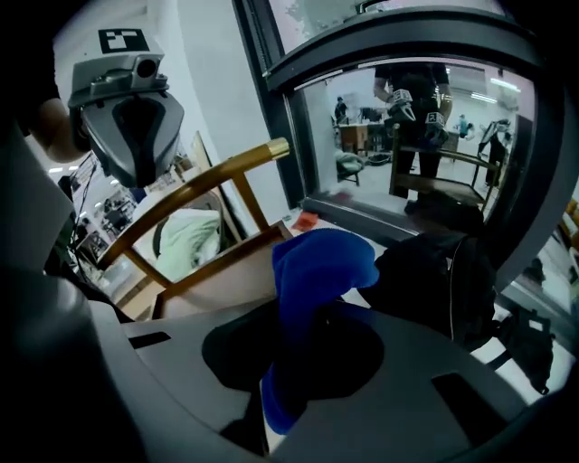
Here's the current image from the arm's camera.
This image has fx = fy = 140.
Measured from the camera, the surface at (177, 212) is 70.8 cm away.
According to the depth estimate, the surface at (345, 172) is 110.9 cm from the camera.
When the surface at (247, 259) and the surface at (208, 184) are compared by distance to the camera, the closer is the surface at (208, 184).
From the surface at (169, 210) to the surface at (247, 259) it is 13.8 cm.
